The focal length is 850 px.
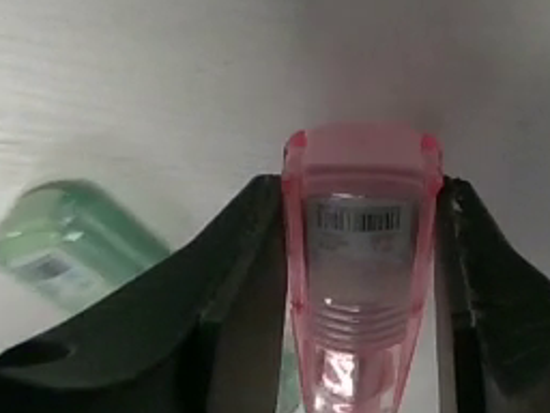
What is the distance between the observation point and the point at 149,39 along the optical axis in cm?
14.9

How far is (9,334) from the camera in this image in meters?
0.231

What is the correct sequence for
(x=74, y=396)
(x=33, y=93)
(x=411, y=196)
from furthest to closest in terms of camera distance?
(x=33, y=93), (x=411, y=196), (x=74, y=396)

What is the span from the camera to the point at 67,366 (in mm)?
72

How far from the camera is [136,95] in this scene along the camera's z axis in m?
0.159

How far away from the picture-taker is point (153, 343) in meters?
0.081

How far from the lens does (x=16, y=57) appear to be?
0.516ft

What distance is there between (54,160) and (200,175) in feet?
0.098

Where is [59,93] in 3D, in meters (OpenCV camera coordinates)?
(-0.040, -0.021, 0.162)

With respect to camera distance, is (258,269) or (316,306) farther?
(316,306)

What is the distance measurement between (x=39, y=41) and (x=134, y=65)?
1.7 centimetres

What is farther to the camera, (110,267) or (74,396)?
(110,267)

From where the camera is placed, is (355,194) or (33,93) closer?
(355,194)

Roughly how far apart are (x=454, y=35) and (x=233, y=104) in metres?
0.043

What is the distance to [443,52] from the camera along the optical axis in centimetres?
13.8

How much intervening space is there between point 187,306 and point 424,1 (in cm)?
6.7

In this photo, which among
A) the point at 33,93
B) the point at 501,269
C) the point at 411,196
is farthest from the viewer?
the point at 33,93

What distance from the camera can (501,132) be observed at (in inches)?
5.86

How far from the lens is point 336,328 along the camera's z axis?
15.4cm

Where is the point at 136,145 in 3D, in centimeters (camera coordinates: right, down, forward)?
(-2.6, -1.2, 16.9)

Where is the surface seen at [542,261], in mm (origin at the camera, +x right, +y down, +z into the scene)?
(56, 12, 173)

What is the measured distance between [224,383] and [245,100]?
75mm
